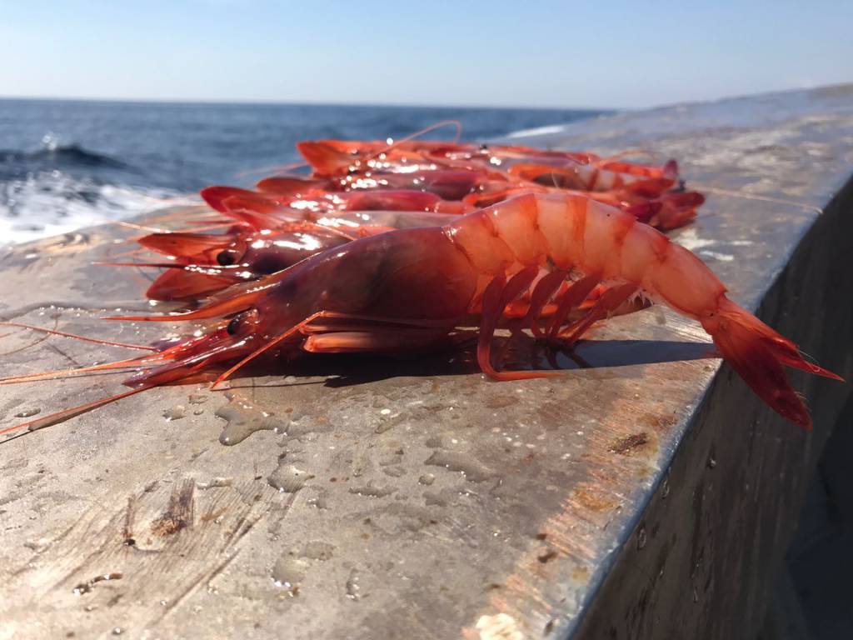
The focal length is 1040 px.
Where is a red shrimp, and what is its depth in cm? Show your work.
Position in the image: (498, 276)
Endpoints: (145, 317), (836, 378)
Size in the image = sqrt((836 - 145)^2 + (378 - 317)^2) = 694 px
Actual size: about 16.0 cm
Depth = focal length * actual size / size in the image = 1040 * 16.0 / 694 = 24.0 cm
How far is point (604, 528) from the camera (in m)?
0.175
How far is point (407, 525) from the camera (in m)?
0.180
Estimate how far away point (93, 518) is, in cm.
18.7
